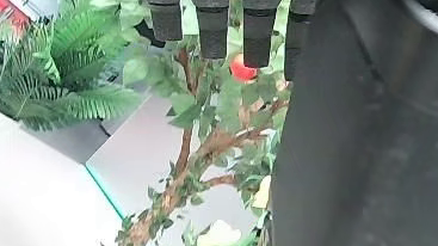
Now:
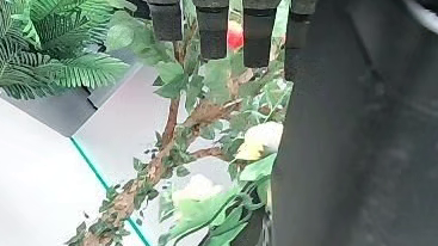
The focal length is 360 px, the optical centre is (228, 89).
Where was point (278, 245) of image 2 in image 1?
on the gripper
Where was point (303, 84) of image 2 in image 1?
on the gripper
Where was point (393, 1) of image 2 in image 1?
on the gripper
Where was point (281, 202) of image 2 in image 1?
on the gripper
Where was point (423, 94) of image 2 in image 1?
on the gripper
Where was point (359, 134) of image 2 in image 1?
on the gripper
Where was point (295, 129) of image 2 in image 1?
on the gripper
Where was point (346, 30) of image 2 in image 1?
on the gripper
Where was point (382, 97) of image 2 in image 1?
on the gripper
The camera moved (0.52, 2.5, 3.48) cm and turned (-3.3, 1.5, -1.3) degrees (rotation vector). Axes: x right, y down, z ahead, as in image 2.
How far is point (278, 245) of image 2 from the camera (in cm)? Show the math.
Match in image 1: it moves with the camera, so can't triangulate
Depth by eye ~ 9.1 cm
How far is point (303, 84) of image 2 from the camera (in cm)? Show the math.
Match in image 1: it moves with the camera, so can't triangulate
Depth by eye ~ 7.5 cm
